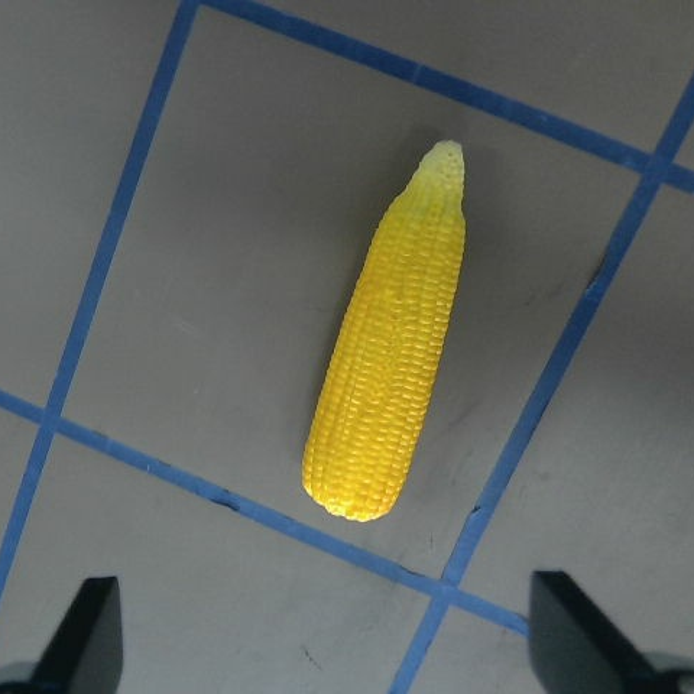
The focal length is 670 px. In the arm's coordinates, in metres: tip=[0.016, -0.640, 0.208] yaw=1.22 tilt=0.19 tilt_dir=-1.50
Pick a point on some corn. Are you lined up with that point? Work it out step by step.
Corn: pixel (373, 401)
Going straight down, the gripper lands at: (352, 412)
Gap right in the image ≈ 0.010 m
Gap up in the image ≈ 0.006 m
Image right, in the arm's axes = (cos(yaw), sin(yaw)) = (cos(1.22), sin(1.22)) = (0.344, 0.939)
Image up, in the arm's axes = (-sin(yaw), cos(yaw)) = (-0.939, 0.344)
Move = gap right × image right + gap up × image up = 0.010 × (0.344, 0.939) + 0.006 × (-0.939, 0.344) = (-0.002, 0.011) m
New position = tip + move = (0.016, -0.640) + (-0.002, 0.011) = (0.014, -0.629) m
Length of the move = √((-0.002)² + 0.011²) = 0.011 m
Lined up (within 0.02 m)? 0.011 < 0.02, so yes
